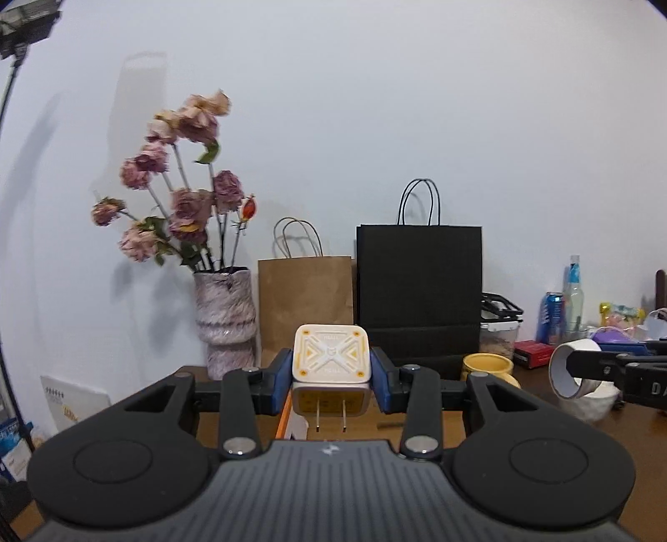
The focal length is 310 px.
For this photo, is the paper bags at (418, 292) or pixel (111, 187) closer to the camera?
=> paper bags at (418, 292)
What is the depth value of pixel (546, 394)? Use mm.
=> 484
I'm trying to tell which is farther from the camera, pixel (507, 314) or pixel (136, 314).
=> pixel (136, 314)
